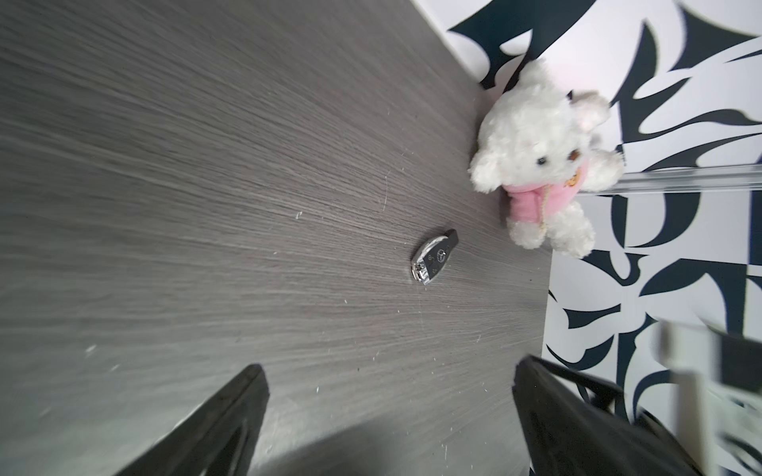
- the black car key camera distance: 29 cm
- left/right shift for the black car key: Right: 5 cm
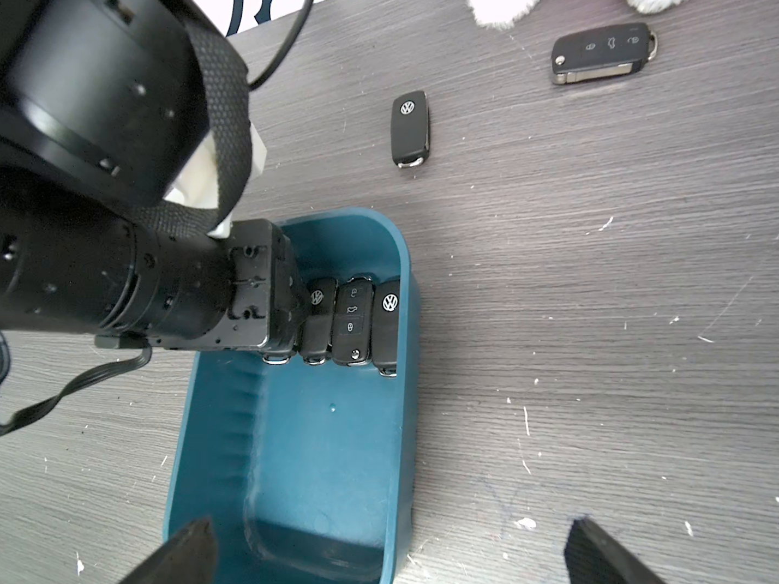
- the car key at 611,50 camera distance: 27 cm
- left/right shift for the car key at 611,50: Right: 15 cm
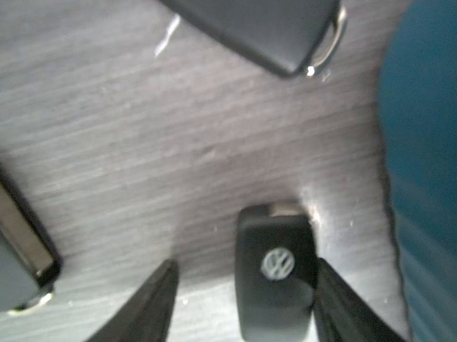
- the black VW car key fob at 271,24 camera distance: 6 cm
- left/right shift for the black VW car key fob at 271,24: Right: 1 cm
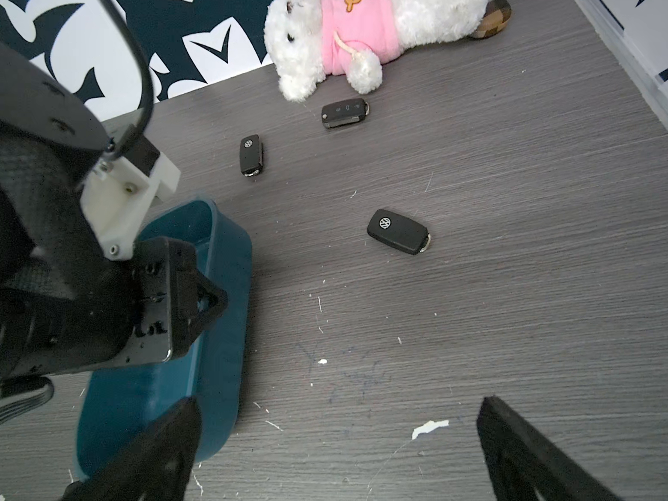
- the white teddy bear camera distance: 40 cm
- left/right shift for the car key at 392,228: Right: 5 cm
